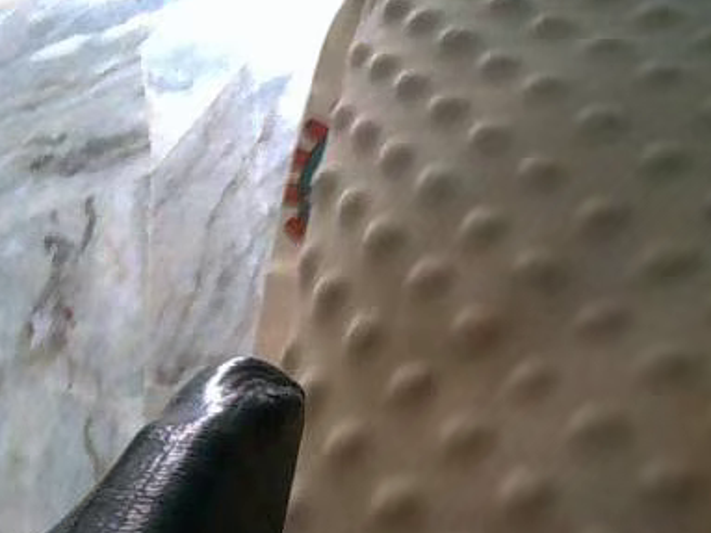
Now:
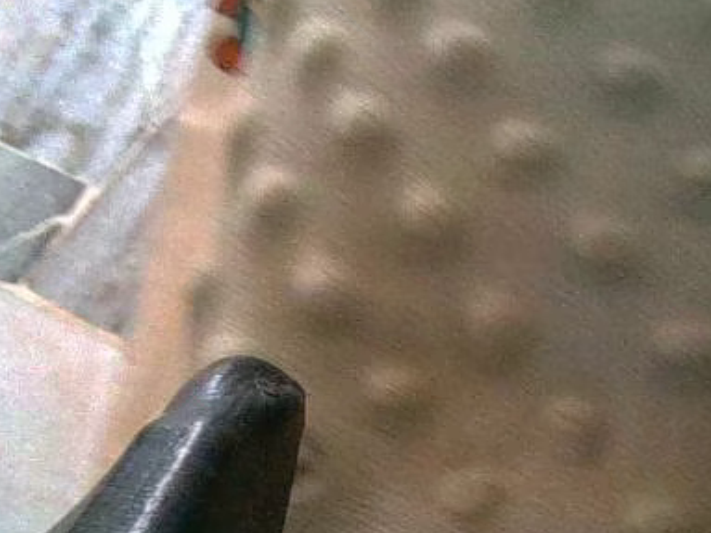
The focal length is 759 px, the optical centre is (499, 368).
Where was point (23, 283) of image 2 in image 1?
hidden
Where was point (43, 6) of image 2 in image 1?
[179, 273]
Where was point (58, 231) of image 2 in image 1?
hidden
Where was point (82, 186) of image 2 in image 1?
hidden
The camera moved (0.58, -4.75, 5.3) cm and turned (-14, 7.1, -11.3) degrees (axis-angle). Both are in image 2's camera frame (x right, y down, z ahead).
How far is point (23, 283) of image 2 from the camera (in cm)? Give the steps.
In image 1: hidden, so can't triangulate
Depth by eye ≈ 58.2 cm
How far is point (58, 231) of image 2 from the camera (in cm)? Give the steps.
In image 1: hidden, so can't triangulate
Depth by eye ≈ 59.8 cm
